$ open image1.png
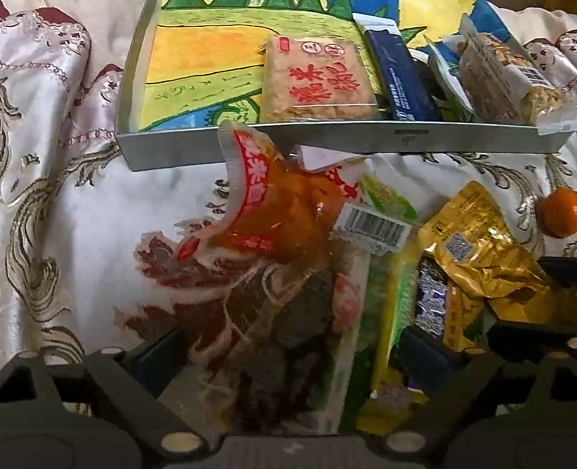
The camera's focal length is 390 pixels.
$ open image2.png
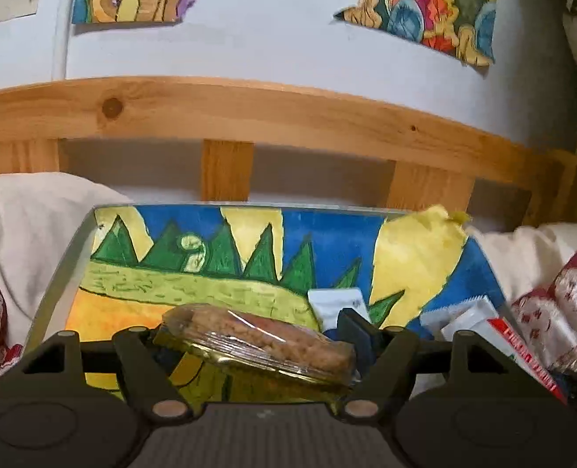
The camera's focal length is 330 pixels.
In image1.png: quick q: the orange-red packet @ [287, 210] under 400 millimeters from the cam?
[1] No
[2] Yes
[2] Yes
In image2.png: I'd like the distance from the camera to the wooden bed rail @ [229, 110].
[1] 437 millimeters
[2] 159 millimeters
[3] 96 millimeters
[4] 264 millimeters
[4] 264 millimeters
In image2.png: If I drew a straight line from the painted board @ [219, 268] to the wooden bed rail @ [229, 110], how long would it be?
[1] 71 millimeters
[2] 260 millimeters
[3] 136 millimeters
[3] 136 millimeters
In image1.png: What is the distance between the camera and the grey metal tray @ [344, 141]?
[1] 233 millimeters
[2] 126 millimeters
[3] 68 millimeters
[1] 233 millimeters
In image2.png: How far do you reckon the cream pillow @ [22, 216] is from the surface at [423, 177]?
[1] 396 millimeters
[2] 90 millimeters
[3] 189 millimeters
[1] 396 millimeters
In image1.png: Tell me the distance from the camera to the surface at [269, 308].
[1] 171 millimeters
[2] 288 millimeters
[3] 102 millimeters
[1] 171 millimeters
